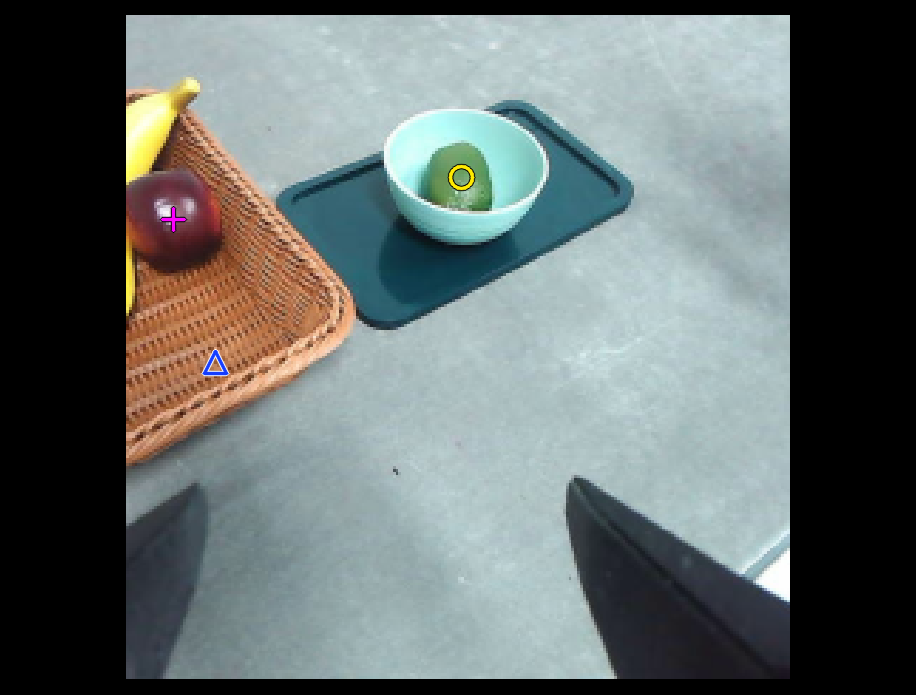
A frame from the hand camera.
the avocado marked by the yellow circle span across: 4.9 centimetres.
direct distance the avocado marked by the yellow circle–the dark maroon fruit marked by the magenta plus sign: 20.4 centimetres.
